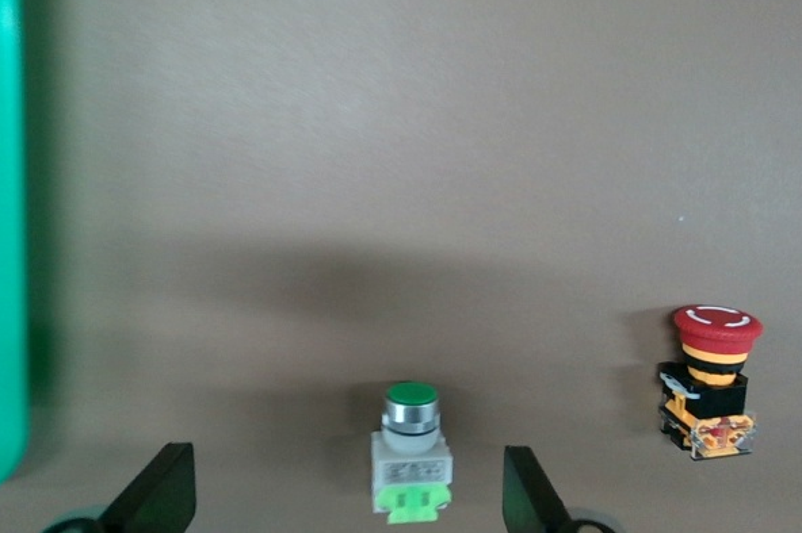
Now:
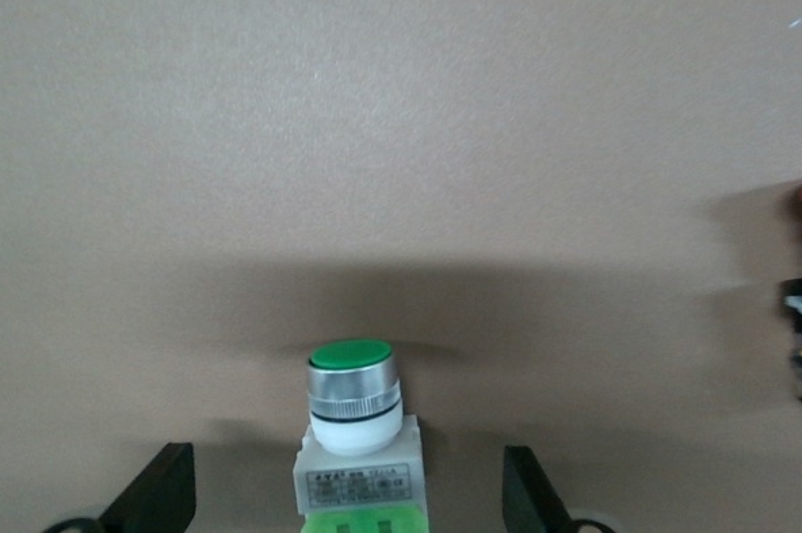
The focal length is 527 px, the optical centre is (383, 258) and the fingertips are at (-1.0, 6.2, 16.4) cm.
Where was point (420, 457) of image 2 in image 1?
[450, 457]
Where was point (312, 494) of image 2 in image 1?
[386, 476]
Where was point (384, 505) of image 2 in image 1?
[426, 484]
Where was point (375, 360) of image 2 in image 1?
[428, 401]
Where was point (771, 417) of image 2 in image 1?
[644, 440]
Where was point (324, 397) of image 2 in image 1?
[396, 419]
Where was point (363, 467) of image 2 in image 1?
[417, 462]
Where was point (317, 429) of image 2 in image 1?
[389, 437]
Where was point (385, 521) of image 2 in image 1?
[426, 493]
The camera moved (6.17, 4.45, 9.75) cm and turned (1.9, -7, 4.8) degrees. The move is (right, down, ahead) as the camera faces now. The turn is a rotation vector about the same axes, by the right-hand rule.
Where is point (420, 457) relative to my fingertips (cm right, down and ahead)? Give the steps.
Same point in image 1: (450, 457)
Lens distortion: small
Corrected for the turn = (450, 457) rotated by (-1.9, 7, -4.8) degrees = (536, 473)
Shift in x = 536 - 420 = 116 px
Pixels from centre = 536 - 383 = 153 px
Depth = (focal length · move right - pixels from centre · move ahead) / shift = (527 · 6.17 - 153 · 9.75) / 116 = (3251.59 - 1491.75) / 116 = 1759.84 / 116 = 15.2 cm
Right of the camera = (x - centre x) · depth / focal length = (420 - 383) · 15.2 / 527 = 1.1 cm
Down from the camera = (y - centre y) · depth / focal length = (457 - 258) · 15.2 / 527 = 5.7 cm
From the fingertips = (right, down, depth) - fingertips = (1.1, 5.7, 15.2) - (-1.0, 6.2, 16.4) = (2.1, -0.5, -1.2) cm
If I closed now, would that point be between the fingertips? maybe
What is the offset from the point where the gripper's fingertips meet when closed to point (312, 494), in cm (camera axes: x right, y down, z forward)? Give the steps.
Same point in image 1: (386, 476)
Lens distortion: small
Corrected for the turn = (386, 476) rotated by (-1.9, 7, -4.8) degrees = (471, 495)
Shift in x = 471 - 312 = 159 px
Pixels from centre = 471 - 383 = 88 px
Depth = (focal length · move right - pixels from centre · move ahead) / shift = (527 · 6.17 - 88 · 9.75) / 159 = (3251.59 - 858) / 159 = 2393.59 / 159 = 15.1 cm
Right of the camera = (x - centre x) · depth / focal length = (312 - 383) · 15.1 / 527 = -2.0 cm
Down from the camera = (y - centre y) · depth / focal length = (494 - 258) · 15.1 / 527 = 6.8 cm
From the fingertips = (right, down, depth) - fingertips = (-2.0, 6.8, 15.1) - (-1.0, 6.2, 16.4) = (-1.0, 0.6, -1.3) cm
If I closed now, would that point be between the fingertips? yes
